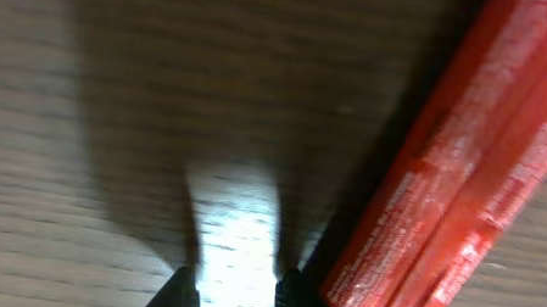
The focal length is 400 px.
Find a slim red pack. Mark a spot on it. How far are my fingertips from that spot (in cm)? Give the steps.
Where the fingertips would meet: pixel (229, 289), depth ≈ 9.5 cm
Slim red pack: pixel (462, 161), depth ≈ 7.4 cm
Ahead = object depth - fingertip depth = 7.4 - 9.5 = -2.1 cm
Right of the fingertips ≈ 4.4 cm
Down from the fingertips ≈ -3.1 cm
Distance = sqrt(ahead^2 + right^2 + down^2) = sqrt((-2.1)^2 + 4.4^2 + (-3.1)^2) = 5.8 cm
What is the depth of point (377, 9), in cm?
7.1
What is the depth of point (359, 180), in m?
0.086
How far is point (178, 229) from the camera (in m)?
0.092
